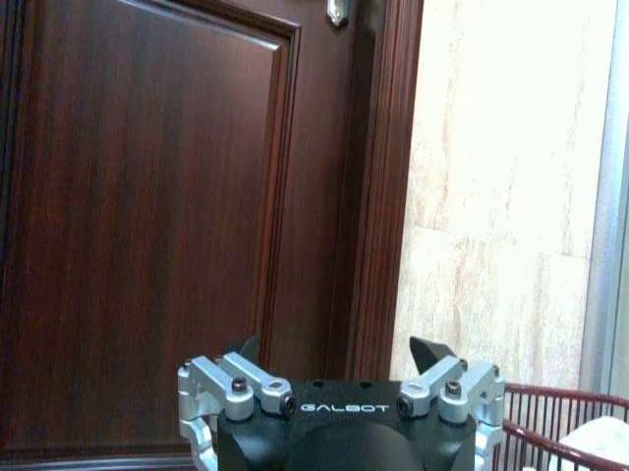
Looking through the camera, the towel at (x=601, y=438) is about fifty-four centimetres away.
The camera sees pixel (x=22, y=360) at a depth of fifty-two centimetres.
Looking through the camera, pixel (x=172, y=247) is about fifty-eight centimetres away.
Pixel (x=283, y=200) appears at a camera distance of sixty-four centimetres.
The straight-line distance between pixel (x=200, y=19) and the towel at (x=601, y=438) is eighty-eight centimetres.
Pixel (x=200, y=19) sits fifty-eight centimetres from the camera.
